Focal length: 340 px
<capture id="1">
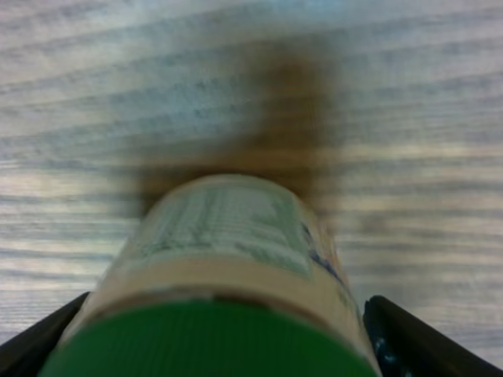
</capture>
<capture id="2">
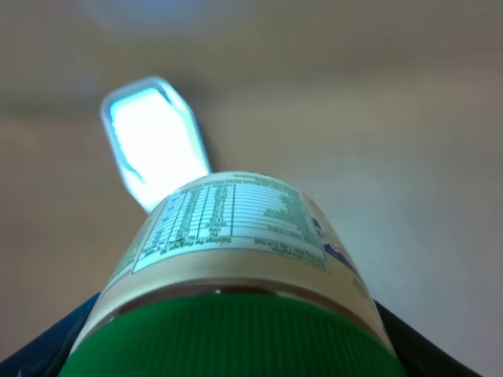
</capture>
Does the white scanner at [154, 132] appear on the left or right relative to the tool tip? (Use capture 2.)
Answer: left
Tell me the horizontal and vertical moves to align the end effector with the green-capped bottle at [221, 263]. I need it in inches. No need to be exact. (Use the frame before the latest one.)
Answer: left 0; up 1
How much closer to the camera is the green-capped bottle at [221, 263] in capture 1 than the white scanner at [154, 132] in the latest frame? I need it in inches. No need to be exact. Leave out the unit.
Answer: 12
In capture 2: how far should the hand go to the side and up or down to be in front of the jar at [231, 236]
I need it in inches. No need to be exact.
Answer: left 0; up 1
